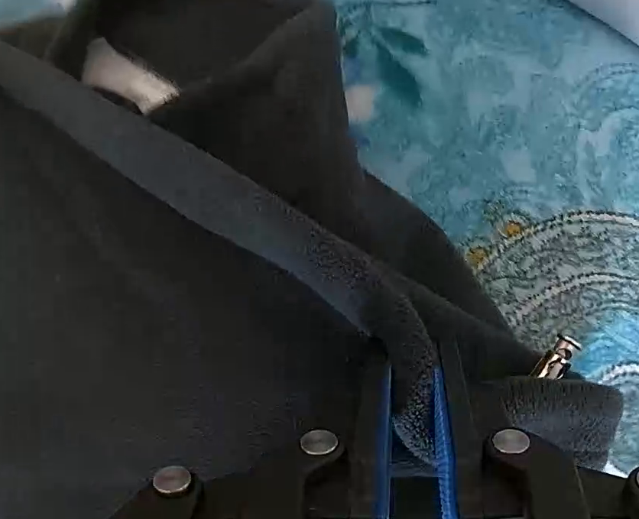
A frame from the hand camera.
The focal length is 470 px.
(1) between the point at (507, 27) and the point at (317, 309) which is further from camera
Solution: the point at (507, 27)
(2) between the point at (497, 369) and the point at (248, 413) which is further from camera
Solution: the point at (248, 413)
(3) Tell me how far into the scene the point at (342, 116) sits, measured from the camera.
Solution: 15.3 cm
(4) Determine whether the point at (343, 192) is positioned at a distance of less than 20 cm from the camera.
Solution: yep
(5) How far is the point at (164, 140) from me, looking through this camera?
Solution: 13.8 cm
